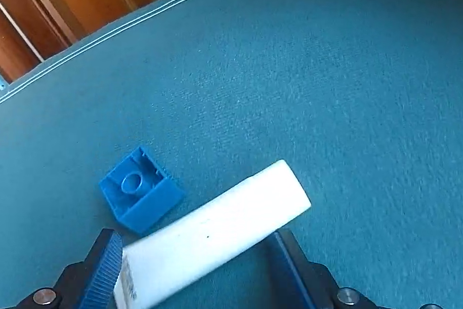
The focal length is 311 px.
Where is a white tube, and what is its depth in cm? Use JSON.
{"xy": [214, 241], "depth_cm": 12.7}
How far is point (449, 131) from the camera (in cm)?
11.1
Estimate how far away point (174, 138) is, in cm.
19.1
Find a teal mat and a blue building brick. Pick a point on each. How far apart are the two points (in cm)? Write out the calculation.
Teal mat: pixel (376, 101), depth ≈ 14.1 cm
Blue building brick: pixel (140, 195), depth ≈ 14.8 cm
Gap in the image plane ≈ 13.0 cm
Depth gap = 14.8 - 14.1 = 0.7 cm
Distance = √(gap in the image plane² + depth gap²) = √(13.0² + 0.7²) = 13.0 cm
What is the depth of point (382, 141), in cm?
12.7
